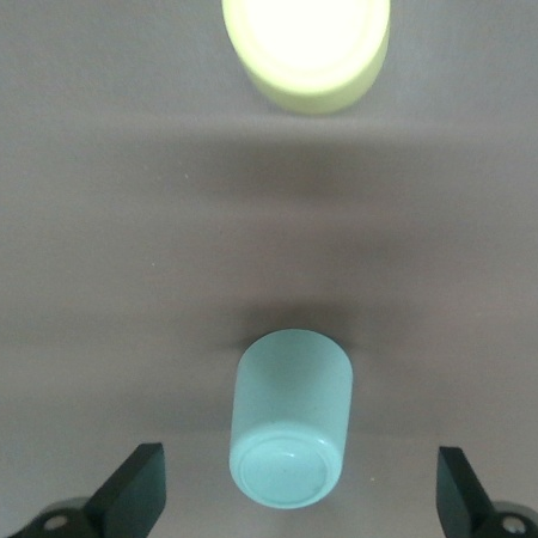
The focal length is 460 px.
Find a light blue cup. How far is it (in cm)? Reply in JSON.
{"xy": [294, 373], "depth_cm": 25.7}
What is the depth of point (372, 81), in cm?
22.5
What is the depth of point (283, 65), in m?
0.159
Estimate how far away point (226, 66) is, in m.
0.234
